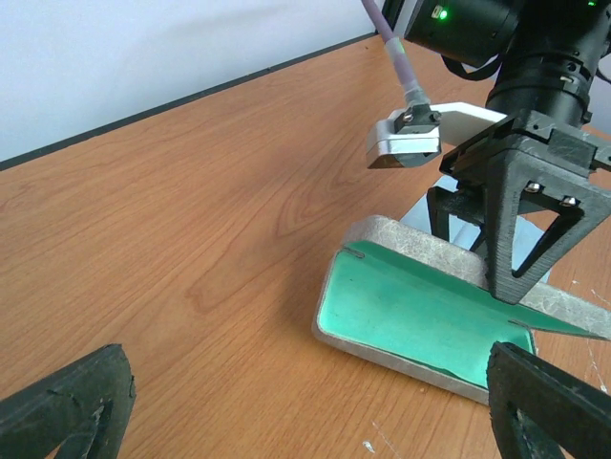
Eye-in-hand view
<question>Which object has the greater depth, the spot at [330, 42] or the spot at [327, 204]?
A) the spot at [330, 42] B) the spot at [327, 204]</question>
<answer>A</answer>
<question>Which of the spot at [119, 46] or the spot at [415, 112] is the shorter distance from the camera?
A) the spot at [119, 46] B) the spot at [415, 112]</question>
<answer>B</answer>
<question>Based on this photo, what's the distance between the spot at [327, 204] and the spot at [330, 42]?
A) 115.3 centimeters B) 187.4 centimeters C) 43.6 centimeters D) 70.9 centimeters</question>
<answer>C</answer>
